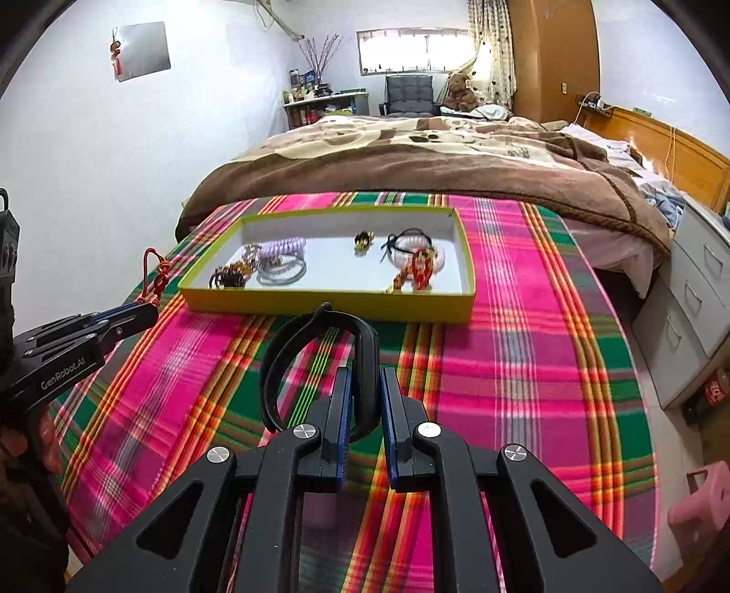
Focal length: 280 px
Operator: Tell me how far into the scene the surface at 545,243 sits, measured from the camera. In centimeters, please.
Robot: 28.8 cm.
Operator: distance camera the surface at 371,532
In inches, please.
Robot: 4.5 in.
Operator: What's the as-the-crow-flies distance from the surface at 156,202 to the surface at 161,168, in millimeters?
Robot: 205 mm.
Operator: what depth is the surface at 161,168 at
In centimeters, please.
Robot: 114.0 cm.
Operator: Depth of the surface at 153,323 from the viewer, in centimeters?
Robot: 16.6 cm.
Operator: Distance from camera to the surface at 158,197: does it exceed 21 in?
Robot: Yes.
